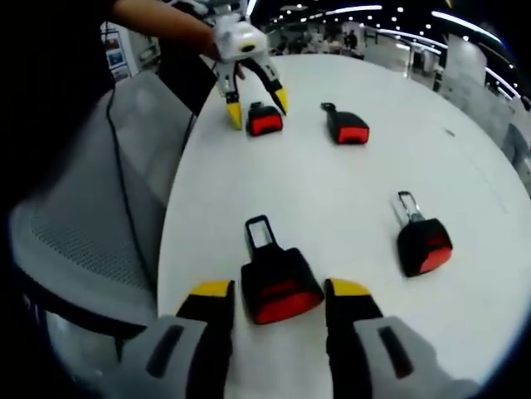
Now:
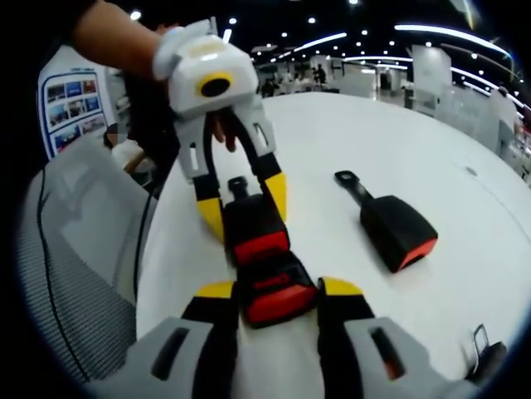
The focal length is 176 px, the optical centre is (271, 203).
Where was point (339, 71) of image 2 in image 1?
[372, 40]
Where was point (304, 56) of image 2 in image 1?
[336, 19]
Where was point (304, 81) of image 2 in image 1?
[333, 43]
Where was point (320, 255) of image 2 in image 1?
[297, 133]
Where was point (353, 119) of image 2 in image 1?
[359, 79]
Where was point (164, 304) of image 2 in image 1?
[202, 155]
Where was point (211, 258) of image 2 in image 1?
[236, 133]
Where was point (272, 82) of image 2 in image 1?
[300, 41]
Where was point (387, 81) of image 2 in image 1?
[420, 60]
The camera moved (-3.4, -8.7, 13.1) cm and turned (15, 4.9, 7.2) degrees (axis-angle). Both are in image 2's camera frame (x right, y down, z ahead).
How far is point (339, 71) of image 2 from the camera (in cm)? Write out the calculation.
In image 1: (372, 40)
Lens distortion: too large to triangulate
Estimated depth ~ 403.1 cm
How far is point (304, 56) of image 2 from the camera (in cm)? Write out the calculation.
In image 1: (336, 19)
Lens distortion: too large to triangulate
Estimated depth ~ 414.1 cm
